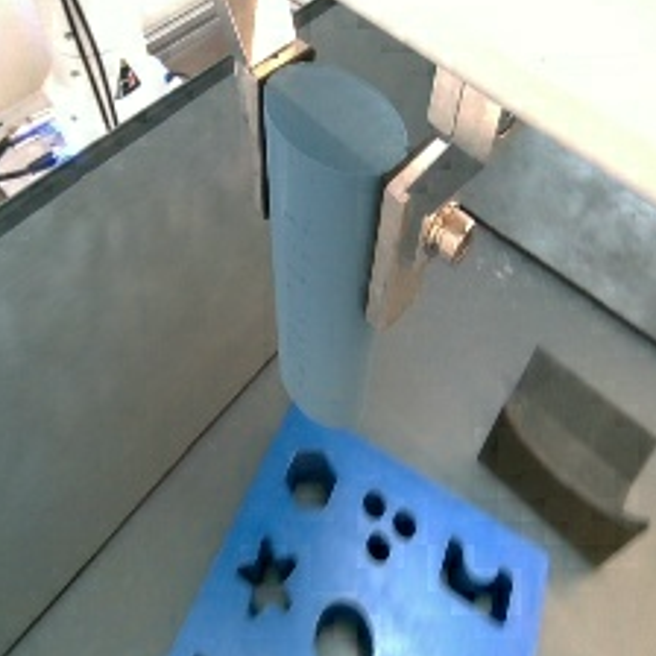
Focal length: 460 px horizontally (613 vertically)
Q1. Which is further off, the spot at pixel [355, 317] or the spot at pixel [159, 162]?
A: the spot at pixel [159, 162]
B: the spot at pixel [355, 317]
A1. A

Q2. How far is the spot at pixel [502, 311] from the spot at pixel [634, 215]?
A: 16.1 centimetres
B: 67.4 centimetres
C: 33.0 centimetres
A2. A

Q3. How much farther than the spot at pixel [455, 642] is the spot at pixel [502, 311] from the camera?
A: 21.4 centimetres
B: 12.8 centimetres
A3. A

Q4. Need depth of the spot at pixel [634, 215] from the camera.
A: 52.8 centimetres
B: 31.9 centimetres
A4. A

